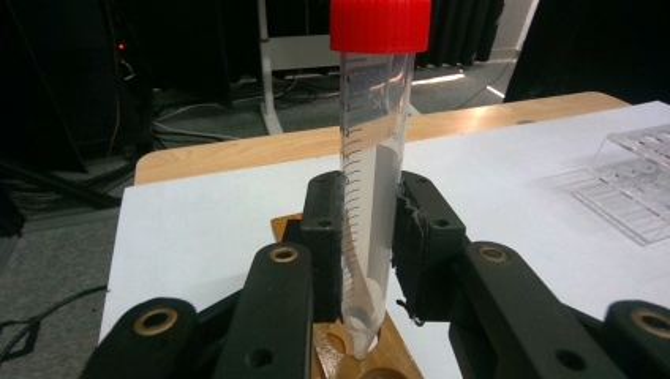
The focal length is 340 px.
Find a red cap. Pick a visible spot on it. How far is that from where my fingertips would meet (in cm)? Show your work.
Where the fingertips would meet: at (364, 213), depth ≈ 11.4 cm
Red cap: at (383, 27), depth ≈ 6.5 cm
Forward = object depth - fingertip depth = 6.5 - 11.4 = -4.9 cm
Right of the fingertips ≈ 0.0 cm
Down from the fingertips ≈ -3.9 cm
Total distance = √(forward² + right² + down²) = √((-4.9)² + 0.0² + (-3.9)²) = 6.3 cm
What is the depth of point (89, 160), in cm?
132.7
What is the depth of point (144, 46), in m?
1.70
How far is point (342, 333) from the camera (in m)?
0.14
